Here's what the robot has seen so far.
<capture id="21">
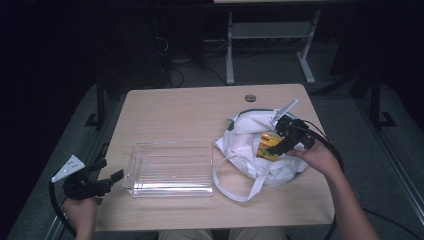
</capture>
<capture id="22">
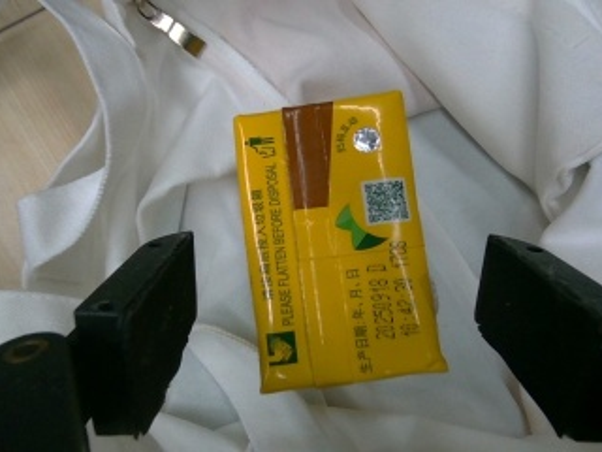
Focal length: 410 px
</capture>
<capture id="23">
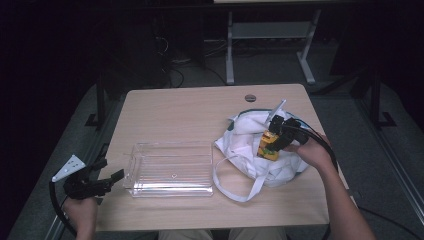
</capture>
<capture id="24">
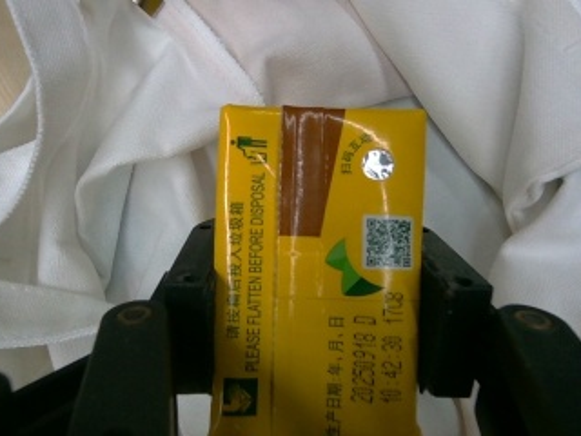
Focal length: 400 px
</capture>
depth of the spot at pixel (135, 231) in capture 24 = 17 cm
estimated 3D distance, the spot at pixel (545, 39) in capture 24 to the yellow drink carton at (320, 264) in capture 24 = 14 cm
